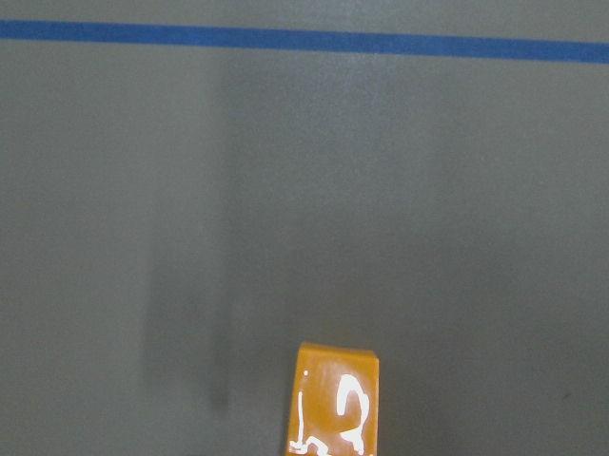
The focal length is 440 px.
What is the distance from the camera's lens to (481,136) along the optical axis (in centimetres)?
19.6

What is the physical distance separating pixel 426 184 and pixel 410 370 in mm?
80

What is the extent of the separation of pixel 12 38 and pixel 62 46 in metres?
0.026

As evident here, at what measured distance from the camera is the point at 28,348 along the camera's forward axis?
193 mm

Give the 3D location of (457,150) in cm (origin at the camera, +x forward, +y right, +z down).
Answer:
(19.6, 6.7, -3.4)

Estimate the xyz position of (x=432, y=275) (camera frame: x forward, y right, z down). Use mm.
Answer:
(189, 55, 21)

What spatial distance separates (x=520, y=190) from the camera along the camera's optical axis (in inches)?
7.58

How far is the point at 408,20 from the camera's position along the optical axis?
205 millimetres

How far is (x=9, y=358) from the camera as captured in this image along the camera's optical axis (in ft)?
0.633

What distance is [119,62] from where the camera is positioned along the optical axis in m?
0.209

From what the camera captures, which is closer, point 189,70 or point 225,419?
point 225,419

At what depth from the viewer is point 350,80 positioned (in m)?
0.203

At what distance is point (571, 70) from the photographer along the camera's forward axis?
199 millimetres

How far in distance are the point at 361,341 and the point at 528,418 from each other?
0.245 ft

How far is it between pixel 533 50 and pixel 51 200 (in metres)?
0.231

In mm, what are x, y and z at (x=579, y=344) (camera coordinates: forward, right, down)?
(183, 114, 49)

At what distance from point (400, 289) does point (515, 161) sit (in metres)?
0.076

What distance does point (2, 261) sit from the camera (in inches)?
7.83

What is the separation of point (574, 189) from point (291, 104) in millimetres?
130
